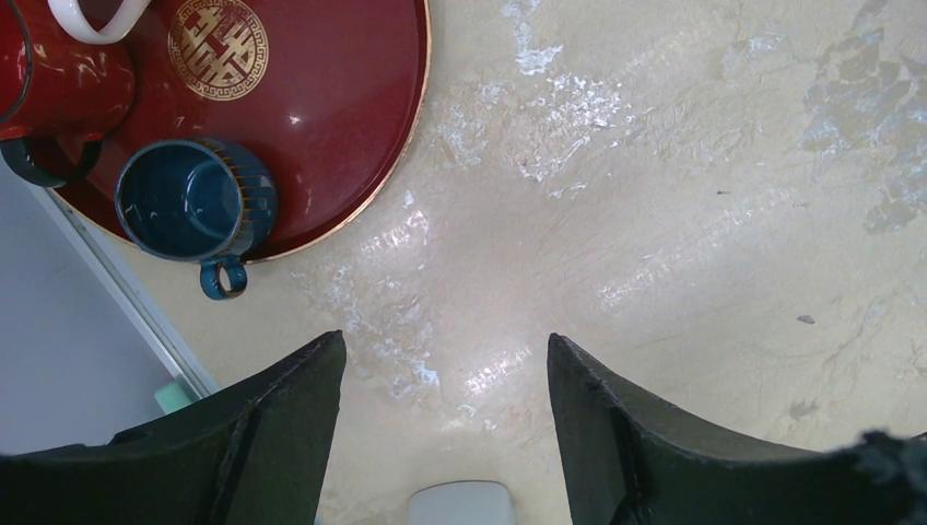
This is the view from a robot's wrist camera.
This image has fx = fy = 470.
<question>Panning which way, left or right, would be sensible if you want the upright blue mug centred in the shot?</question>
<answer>Left.</answer>
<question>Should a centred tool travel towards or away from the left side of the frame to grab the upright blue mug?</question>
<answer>Towards.</answer>
